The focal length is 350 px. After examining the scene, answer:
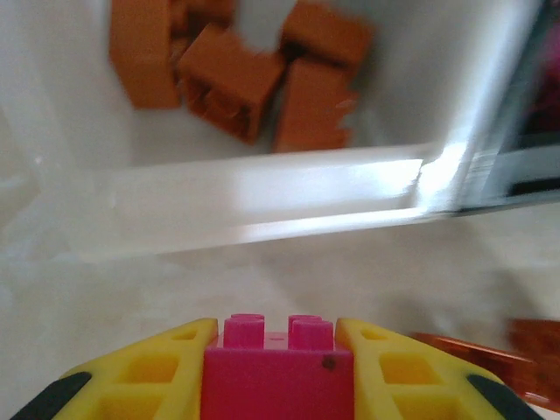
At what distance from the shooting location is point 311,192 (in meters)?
0.10

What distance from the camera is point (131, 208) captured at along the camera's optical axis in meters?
0.10

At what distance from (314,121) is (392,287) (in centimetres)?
7.4

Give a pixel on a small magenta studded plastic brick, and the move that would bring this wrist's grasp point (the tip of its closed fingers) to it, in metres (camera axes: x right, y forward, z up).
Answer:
[278,373], offset (0.000, -0.017, -0.002)

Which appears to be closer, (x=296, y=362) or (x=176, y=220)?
(x=296, y=362)

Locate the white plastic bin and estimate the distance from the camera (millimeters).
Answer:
(263, 189), 101 millimeters

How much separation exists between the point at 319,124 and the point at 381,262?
0.06m

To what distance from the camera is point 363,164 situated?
10.3 centimetres

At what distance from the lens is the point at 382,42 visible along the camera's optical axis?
0.13m

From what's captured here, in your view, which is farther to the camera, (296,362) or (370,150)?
(370,150)

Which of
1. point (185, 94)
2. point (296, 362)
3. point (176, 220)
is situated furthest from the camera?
point (185, 94)

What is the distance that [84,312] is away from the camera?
123 millimetres

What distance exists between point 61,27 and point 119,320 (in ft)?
0.31

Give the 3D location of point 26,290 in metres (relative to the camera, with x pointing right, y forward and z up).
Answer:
(-0.089, 0.123, -0.028)

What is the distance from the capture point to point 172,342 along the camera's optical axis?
76mm

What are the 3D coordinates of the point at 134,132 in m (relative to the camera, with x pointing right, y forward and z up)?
(-0.057, 0.140, 0.033)

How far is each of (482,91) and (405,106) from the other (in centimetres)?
2.9

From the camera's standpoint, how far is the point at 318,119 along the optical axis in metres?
0.12

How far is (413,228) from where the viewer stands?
147 mm
